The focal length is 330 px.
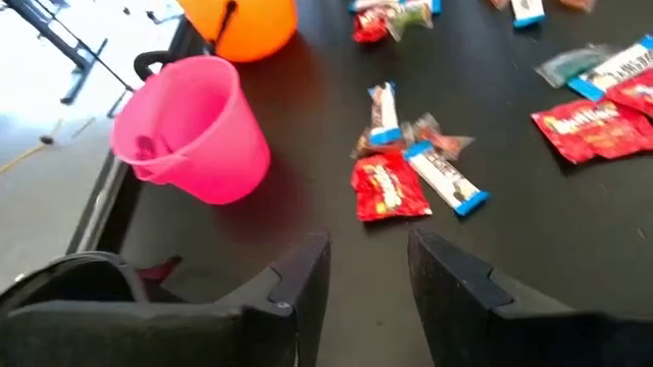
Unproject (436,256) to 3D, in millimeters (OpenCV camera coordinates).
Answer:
(27, 17, 82)

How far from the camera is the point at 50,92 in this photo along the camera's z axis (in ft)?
8.320

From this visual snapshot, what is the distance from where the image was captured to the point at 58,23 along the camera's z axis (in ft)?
8.417

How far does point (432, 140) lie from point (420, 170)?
3.8 centimetres

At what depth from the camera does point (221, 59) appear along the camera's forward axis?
1.158 ft

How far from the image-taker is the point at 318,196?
371 mm

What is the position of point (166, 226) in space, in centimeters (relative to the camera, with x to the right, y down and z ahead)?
(-20.3, 5.0, 41.0)

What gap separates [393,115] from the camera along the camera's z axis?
0.370 m

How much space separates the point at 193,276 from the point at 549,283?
343 mm

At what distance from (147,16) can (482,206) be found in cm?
335.6

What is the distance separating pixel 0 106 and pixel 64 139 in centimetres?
106.7

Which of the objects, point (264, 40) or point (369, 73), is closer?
point (369, 73)

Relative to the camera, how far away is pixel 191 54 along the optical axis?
60.5cm

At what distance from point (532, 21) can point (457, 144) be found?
0.212 m

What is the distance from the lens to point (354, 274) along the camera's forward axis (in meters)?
0.314

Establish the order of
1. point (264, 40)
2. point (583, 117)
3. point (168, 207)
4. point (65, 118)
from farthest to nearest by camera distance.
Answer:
point (65, 118) > point (264, 40) > point (168, 207) > point (583, 117)

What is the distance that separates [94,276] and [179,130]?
217 millimetres

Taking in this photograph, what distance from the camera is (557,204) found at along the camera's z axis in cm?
29.5

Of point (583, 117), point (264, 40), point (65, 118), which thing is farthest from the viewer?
point (65, 118)

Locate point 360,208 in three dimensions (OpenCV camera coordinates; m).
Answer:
(0.031, 0.022, 0.332)

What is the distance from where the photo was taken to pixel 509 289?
0.213 feet

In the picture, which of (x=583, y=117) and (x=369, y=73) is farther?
(x=369, y=73)

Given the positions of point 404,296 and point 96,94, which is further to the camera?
point 96,94
